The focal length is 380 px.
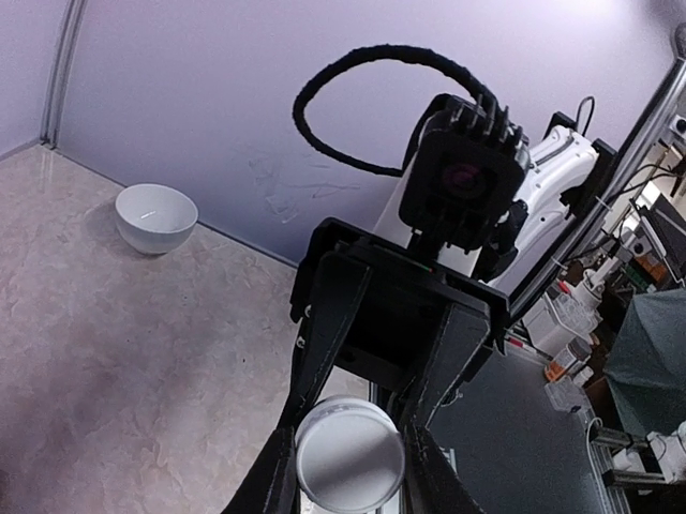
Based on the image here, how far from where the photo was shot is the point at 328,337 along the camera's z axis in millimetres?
132

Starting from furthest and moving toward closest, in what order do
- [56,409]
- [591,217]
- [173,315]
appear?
[591,217], [173,315], [56,409]

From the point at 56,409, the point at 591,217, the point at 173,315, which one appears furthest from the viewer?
the point at 591,217

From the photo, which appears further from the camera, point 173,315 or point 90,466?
point 173,315

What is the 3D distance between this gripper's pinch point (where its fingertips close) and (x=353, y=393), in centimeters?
39.0

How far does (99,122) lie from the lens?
1.940ft

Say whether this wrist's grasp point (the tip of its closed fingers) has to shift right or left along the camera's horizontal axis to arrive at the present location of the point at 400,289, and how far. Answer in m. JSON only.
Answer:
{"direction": "right", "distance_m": 0.022}

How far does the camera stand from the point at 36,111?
52.2cm

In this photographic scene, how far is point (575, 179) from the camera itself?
0.36m

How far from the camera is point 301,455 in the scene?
84 millimetres

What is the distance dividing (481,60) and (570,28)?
173 millimetres

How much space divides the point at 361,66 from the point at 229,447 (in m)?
0.54

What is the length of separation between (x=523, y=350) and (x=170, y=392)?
70.2 centimetres

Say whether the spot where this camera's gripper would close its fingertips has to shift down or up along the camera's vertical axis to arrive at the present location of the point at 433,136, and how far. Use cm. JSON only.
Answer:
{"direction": "up", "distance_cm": 8.8}

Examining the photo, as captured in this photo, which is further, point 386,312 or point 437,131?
point 386,312

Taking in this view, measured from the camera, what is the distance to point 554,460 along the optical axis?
50.7 cm

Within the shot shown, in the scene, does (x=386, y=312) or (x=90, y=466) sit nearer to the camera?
(x=386, y=312)

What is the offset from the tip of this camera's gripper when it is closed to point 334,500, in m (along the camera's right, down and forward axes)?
(-0.004, 0.010, -0.013)

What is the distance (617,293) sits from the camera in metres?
3.12

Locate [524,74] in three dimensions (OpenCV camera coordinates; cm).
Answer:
(28.7, -29.2, 50.8)

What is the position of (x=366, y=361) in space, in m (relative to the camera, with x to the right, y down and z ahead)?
(0.010, 0.050, 0.180)

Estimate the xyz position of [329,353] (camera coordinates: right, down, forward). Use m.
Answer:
(-0.005, 0.033, 0.128)

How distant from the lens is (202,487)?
283 millimetres

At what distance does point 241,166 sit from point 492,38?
466 millimetres

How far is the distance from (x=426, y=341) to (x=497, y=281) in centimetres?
61.1

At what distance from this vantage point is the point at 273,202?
2.164 ft

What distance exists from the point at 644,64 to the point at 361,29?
50.9 cm
